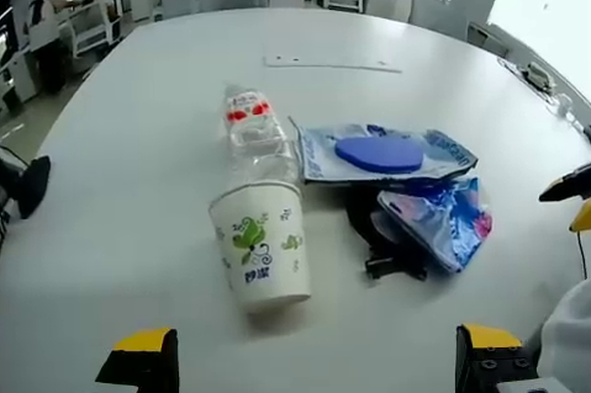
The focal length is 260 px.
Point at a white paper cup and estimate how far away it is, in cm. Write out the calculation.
Pixel: (258, 222)
Opposite edges: (222, 256), (303, 235)
Span in pixels = √((303 − 222)² + (256 − 235)²) = 84 px
Real span ≈ 5.8 cm
Depth = focal length × real span / span in pixels = 260 × 5.8 / 84 = 18.0 cm
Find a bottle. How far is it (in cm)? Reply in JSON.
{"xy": [262, 148], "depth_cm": 23.2}
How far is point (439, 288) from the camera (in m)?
0.224
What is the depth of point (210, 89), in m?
0.356
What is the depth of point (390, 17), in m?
2.585
